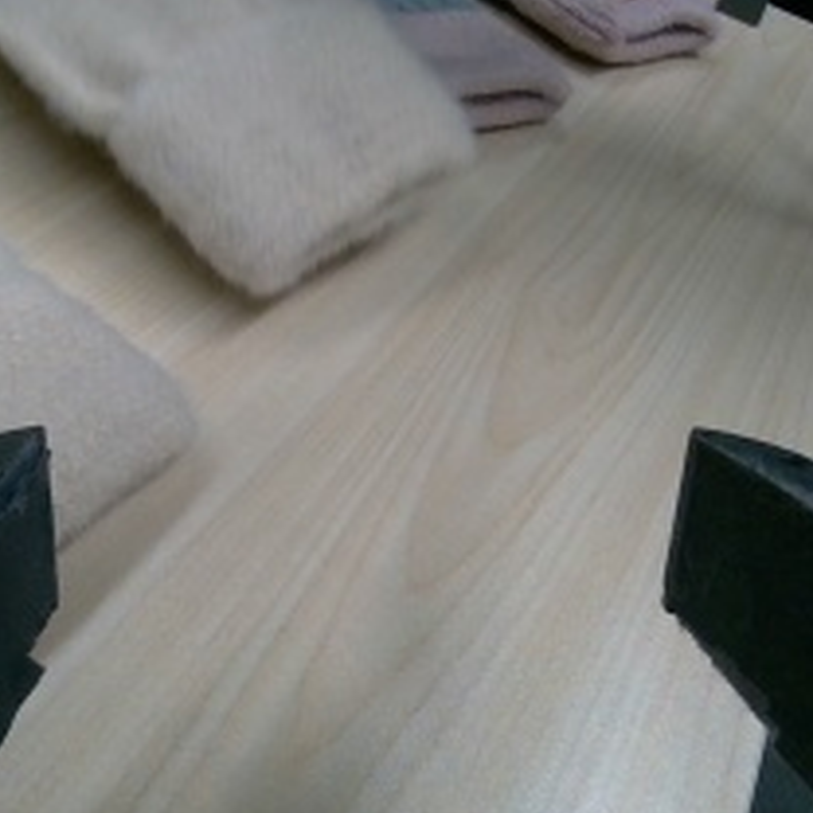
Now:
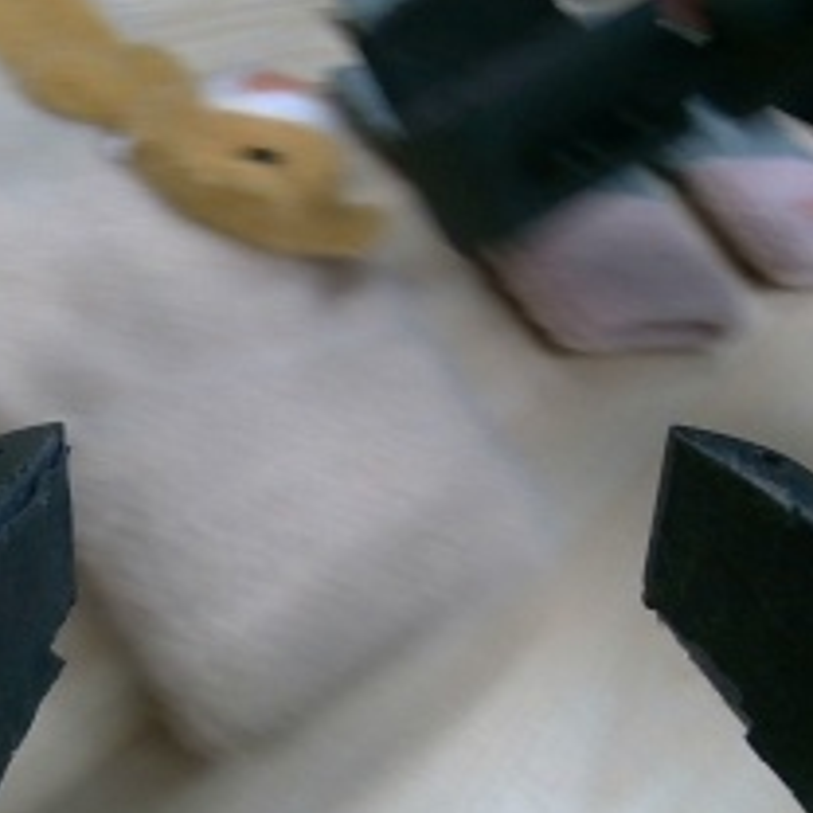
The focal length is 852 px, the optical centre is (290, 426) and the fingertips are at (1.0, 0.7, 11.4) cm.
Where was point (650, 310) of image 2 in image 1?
[483, 86]
